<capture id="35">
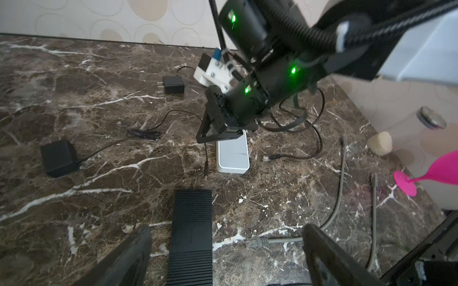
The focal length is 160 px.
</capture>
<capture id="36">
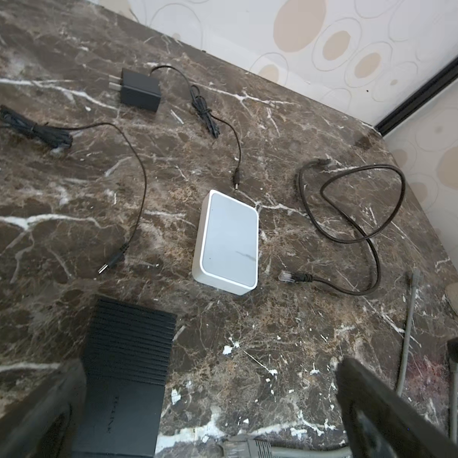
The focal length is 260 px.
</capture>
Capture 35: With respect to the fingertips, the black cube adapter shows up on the left side of the frame.
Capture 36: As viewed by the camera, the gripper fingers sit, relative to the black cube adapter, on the right.
